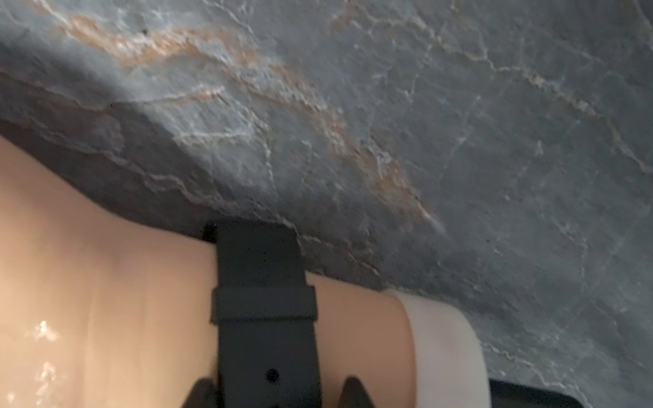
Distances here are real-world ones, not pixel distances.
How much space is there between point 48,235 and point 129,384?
0.108 ft

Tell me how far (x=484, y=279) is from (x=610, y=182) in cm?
4.7

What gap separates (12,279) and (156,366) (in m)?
0.03

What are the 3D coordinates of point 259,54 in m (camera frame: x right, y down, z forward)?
(-0.018, -0.038, 0.116)

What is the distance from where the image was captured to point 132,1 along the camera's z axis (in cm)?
10.5

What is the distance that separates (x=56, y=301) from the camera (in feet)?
0.28

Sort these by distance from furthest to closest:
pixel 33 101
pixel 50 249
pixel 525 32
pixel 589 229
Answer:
1. pixel 589 229
2. pixel 525 32
3. pixel 33 101
4. pixel 50 249

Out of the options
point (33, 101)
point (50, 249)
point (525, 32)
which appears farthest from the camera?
point (525, 32)

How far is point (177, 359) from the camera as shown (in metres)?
0.09

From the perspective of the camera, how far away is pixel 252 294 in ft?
0.31

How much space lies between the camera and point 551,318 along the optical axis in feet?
0.55

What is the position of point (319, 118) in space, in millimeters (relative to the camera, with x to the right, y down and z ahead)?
(-3, -23, 126)

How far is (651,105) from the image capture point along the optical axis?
14.7 cm

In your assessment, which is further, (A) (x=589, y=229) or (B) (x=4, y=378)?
(A) (x=589, y=229)

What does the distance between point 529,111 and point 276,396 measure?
10.4 centimetres

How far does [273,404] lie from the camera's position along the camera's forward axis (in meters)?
0.09

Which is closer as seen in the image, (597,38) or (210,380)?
(210,380)

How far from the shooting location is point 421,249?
0.15 m

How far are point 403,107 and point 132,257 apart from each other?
0.08 meters

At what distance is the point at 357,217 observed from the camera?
139mm

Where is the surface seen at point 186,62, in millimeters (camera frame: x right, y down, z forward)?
(-37, -35, 113)

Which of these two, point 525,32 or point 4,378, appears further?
point 525,32

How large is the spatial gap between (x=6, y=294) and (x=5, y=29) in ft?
0.20
